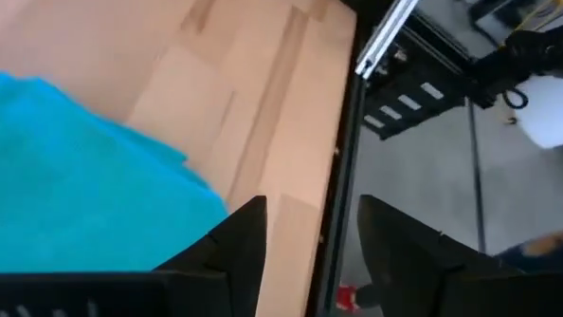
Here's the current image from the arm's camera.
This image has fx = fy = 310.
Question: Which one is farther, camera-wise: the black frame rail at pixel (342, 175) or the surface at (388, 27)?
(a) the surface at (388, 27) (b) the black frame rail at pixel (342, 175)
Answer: (a) the surface at (388, 27)

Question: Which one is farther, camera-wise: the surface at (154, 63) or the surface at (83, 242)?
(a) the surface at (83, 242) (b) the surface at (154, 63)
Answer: (b) the surface at (154, 63)

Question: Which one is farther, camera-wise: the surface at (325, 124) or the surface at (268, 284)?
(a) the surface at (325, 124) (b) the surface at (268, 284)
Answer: (a) the surface at (325, 124)

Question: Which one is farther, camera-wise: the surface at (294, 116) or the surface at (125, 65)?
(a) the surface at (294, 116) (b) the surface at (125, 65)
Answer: (a) the surface at (294, 116)

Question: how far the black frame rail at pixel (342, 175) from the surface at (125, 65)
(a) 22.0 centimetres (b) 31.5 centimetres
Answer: (a) 22.0 centimetres

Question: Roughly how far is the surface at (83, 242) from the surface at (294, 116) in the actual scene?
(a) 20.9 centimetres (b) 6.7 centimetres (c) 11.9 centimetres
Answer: (a) 20.9 centimetres

